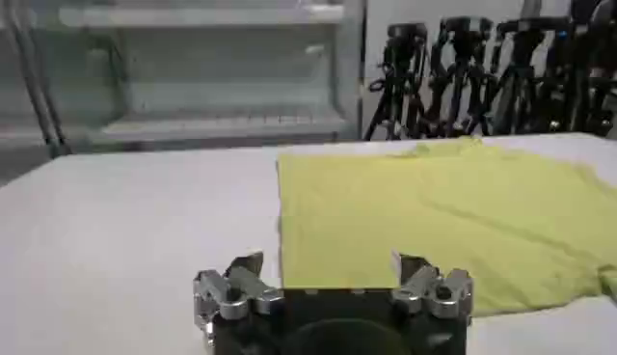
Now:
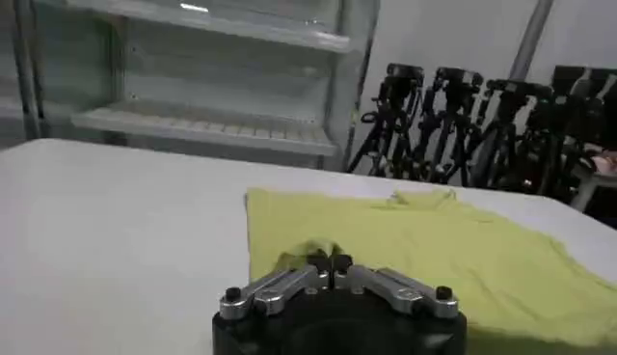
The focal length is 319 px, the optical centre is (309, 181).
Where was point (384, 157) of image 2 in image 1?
[398, 123]
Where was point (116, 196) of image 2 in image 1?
[141, 196]
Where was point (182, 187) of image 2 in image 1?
[202, 179]
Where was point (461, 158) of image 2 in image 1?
[479, 112]
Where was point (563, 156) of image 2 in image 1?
[591, 90]
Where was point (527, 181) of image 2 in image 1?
[554, 123]
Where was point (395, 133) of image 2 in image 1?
[406, 97]
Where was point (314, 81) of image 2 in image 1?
[316, 59]
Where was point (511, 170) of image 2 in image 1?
[534, 115]
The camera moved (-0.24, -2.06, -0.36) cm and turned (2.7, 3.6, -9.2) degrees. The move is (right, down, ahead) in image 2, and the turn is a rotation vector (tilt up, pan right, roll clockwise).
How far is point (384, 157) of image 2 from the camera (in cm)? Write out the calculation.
In image 1: (398, 123)
Lens distortion: small
With the camera's turn undone = (398, 123) rotated by (-2.7, -3.6, 9.2) degrees = (383, 152)
Shift in y = 152 - 157 = -5 px, too small to triangulate
Depth by eye ~ 133.7 cm
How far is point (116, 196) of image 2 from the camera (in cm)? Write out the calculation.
In image 1: (141, 196)
Lens distortion: small
With the camera's turn undone = (141, 196) rotated by (-2.7, -3.6, 9.2) degrees = (113, 182)
Shift in y = 182 - 196 = -14 px
Pixels from centre = 182 - 181 = 1 px
Depth = (focal length * move down - pixels from centre * move ahead) / shift = (319 * (-2.06) - 1 * (-0.36)) / (-14) = (-657.14 - (-0.36)) / (-14) = -656.78 / (-14) = 46.9 cm
